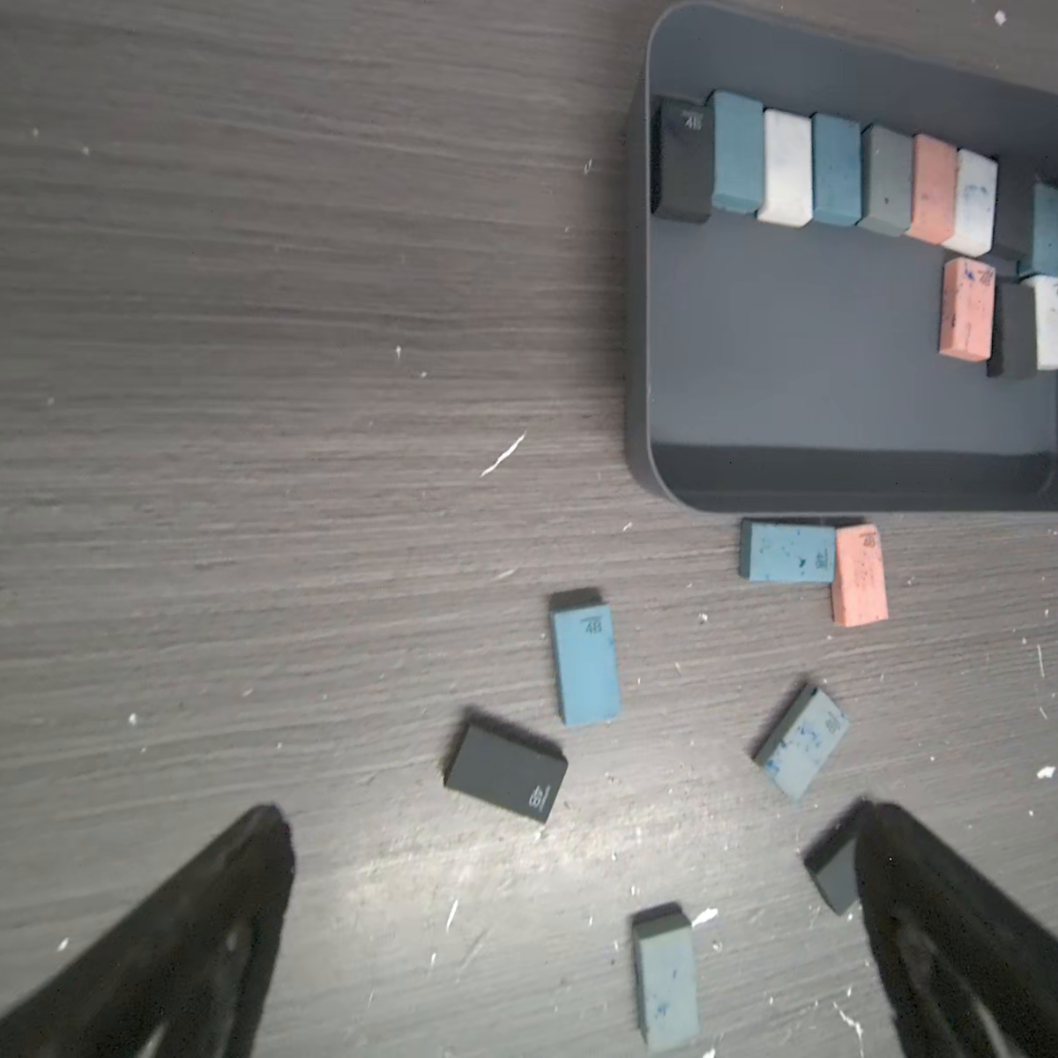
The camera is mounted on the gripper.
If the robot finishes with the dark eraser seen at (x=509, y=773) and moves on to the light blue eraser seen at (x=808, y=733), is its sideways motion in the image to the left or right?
Right.
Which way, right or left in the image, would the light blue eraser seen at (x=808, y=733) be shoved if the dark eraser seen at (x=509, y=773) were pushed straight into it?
Right.
